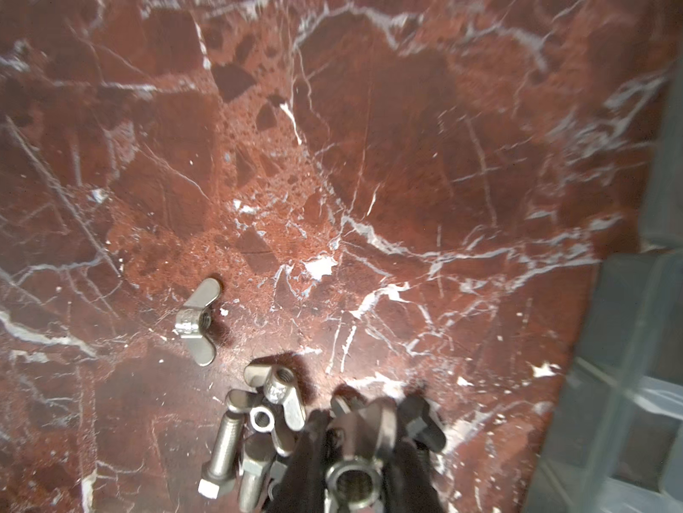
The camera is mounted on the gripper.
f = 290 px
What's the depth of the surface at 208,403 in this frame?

22.1 centimeters.

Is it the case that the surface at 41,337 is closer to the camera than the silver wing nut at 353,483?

No.

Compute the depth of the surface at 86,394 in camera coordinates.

23.8 centimeters.

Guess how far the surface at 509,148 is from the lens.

17.2 centimeters.

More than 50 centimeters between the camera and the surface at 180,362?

No.

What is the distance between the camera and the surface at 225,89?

19.8 centimeters.

